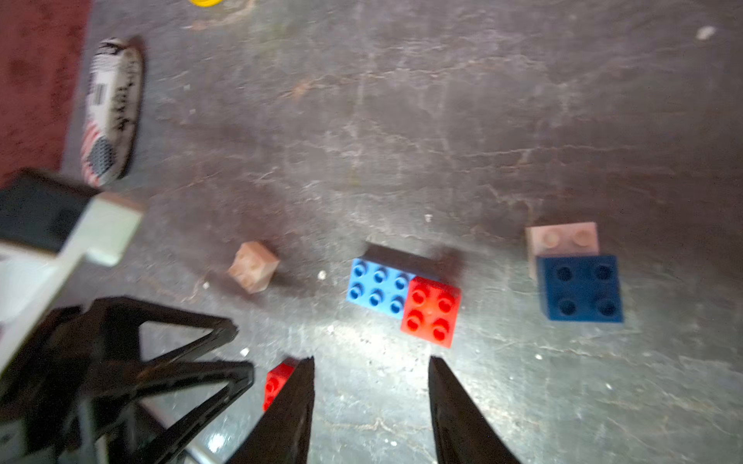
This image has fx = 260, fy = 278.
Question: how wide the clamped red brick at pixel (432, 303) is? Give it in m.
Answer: 0.032 m.

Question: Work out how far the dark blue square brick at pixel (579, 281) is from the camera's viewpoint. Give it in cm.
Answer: 13.5 cm.

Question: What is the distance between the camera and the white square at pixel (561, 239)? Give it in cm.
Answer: 15.5 cm.

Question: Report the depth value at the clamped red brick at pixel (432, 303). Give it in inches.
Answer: 6.4 in.

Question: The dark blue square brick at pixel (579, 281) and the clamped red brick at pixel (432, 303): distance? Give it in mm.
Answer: 77 mm.

